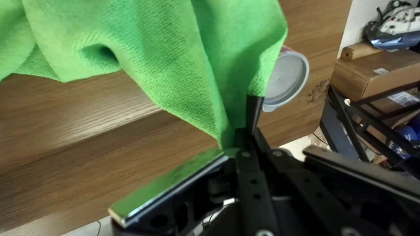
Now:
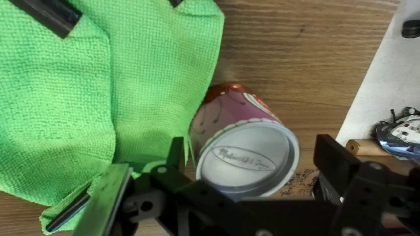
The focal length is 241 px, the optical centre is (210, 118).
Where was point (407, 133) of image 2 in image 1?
[394, 26]
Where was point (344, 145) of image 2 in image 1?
[339, 54]
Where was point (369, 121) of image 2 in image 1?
[358, 25]
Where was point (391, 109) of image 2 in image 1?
[377, 7]
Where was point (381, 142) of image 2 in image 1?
[372, 41]
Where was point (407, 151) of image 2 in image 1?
[397, 42]
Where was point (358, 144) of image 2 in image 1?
[351, 49]
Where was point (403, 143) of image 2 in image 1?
[392, 36]
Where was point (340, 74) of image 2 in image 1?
[334, 12]
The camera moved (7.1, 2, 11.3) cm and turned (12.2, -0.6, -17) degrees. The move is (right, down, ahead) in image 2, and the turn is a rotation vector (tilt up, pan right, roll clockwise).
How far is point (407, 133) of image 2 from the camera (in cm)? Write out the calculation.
Same point in image 1: (394, 26)
Lens distortion: small
Without the rotation = (394, 26) rotated by (-12.2, 0.6, 17) degrees = (403, 135)
Parallax in x = 403 - 407 = -4 px, too small to triangulate
Depth by eye ≈ 131.5 cm
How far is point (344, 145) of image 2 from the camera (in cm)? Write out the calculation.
Same point in image 1: (339, 54)
Lens distortion: small
Without the rotation = (339, 54) rotated by (-12.2, 0.6, 17) degrees = (346, 146)
Parallax in x = 346 - 344 = 2 px, too small to triangulate
Depth by eye ≈ 137.5 cm
